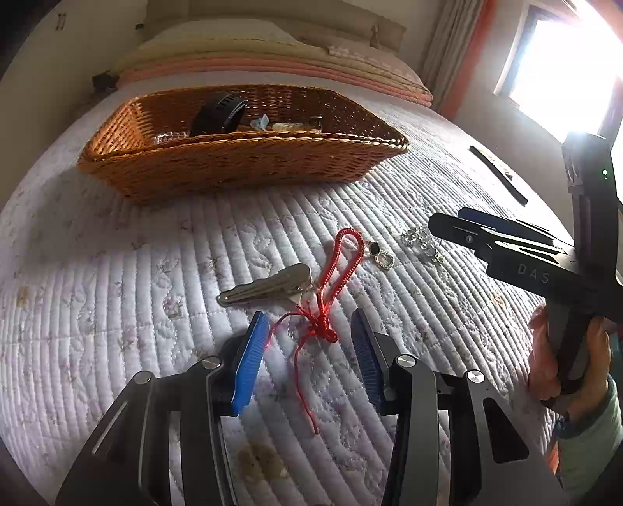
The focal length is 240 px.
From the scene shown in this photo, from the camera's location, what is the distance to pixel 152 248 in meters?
0.139

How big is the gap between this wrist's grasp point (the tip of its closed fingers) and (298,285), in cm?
2.1

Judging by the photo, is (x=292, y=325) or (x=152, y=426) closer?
(x=152, y=426)

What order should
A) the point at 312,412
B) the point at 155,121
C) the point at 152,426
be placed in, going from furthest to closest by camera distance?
the point at 155,121 > the point at 312,412 > the point at 152,426

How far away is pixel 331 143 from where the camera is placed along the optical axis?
0.156 metres

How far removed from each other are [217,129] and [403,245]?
0.565 feet

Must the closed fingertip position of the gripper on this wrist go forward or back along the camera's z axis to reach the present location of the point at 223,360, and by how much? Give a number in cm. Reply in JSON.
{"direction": "back", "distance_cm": 5.1}

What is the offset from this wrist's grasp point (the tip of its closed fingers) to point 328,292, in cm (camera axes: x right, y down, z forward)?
(1.1, -1.3, 1.7)

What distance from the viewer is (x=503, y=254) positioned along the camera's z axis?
0.096 meters

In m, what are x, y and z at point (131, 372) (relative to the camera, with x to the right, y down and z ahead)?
(-0.093, 0.059, 0.087)

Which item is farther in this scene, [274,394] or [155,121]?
[155,121]

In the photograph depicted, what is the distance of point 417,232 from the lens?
201 millimetres

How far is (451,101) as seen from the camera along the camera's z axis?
146.4cm

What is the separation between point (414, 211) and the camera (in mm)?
239

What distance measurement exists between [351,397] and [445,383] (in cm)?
5.5

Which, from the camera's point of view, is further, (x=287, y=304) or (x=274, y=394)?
(x=287, y=304)

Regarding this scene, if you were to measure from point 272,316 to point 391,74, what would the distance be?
1.448 m

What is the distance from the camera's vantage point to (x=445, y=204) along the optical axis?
0.268 metres

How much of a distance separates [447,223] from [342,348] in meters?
0.111

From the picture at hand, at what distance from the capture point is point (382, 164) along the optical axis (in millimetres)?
291

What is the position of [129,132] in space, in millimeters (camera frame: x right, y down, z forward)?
(-191, -131, 171)

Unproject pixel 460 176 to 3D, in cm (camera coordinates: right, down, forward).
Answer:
(27.8, -15.2, 36.8)

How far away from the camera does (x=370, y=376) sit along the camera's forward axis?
3.21 inches

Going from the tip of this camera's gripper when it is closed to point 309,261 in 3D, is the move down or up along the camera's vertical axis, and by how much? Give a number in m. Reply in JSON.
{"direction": "up", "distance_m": 0.032}

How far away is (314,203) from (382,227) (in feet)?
0.206

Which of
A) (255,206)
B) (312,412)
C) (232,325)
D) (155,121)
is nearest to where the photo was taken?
(312,412)

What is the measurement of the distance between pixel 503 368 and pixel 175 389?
0.714ft
